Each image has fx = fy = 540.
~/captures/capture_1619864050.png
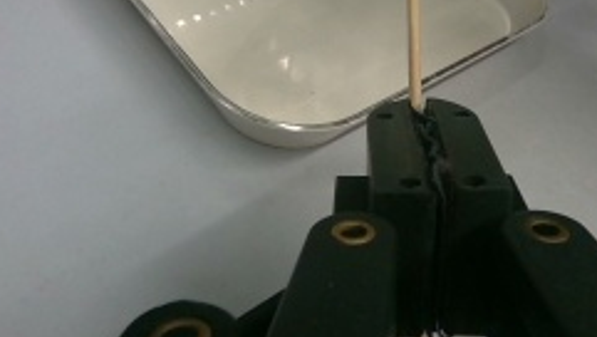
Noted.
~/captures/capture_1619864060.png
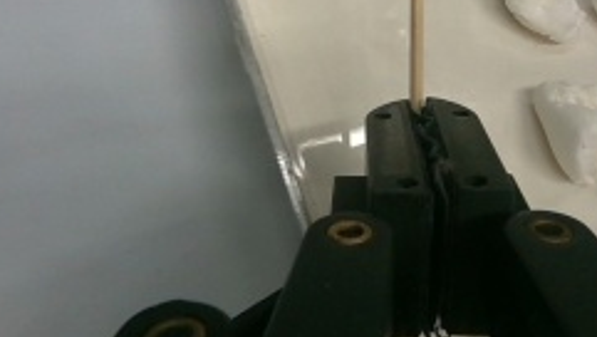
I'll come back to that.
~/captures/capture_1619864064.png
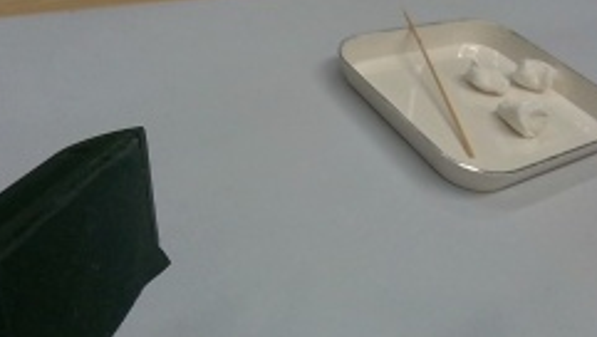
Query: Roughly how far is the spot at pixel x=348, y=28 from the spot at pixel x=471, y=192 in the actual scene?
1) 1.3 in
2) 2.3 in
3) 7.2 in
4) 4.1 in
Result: 3) 7.2 in
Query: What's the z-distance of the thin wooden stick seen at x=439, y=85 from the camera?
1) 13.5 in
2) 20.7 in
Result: 1) 13.5 in
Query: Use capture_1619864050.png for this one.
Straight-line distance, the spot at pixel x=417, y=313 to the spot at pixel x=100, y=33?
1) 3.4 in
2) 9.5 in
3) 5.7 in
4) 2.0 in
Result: 3) 5.7 in
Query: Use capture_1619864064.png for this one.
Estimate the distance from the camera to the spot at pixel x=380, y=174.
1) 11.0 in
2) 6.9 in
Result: 1) 11.0 in
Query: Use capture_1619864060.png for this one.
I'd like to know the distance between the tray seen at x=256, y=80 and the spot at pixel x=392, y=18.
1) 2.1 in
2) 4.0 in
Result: 1) 2.1 in
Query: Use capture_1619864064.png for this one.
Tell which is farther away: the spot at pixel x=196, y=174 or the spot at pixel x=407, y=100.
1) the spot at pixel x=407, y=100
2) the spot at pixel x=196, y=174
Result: 1) the spot at pixel x=407, y=100
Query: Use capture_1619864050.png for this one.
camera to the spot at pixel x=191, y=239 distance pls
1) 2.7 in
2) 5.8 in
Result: 2) 5.8 in
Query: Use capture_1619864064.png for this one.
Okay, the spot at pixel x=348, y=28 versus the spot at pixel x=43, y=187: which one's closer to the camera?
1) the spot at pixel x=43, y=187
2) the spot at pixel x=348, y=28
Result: 1) the spot at pixel x=43, y=187
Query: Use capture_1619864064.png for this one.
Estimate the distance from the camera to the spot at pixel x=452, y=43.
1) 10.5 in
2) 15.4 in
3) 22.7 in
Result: 2) 15.4 in
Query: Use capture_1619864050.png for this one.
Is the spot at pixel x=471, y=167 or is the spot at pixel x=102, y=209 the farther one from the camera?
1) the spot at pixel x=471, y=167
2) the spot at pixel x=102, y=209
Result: 2) the spot at pixel x=102, y=209
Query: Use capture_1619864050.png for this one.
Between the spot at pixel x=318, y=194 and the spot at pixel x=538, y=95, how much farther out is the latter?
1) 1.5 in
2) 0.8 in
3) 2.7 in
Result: 1) 1.5 in
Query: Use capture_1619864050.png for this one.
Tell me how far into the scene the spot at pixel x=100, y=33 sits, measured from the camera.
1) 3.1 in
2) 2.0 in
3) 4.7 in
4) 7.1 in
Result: 4) 7.1 in
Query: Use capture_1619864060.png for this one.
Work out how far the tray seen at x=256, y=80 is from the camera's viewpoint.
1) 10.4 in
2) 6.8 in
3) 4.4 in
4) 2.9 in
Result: 3) 4.4 in
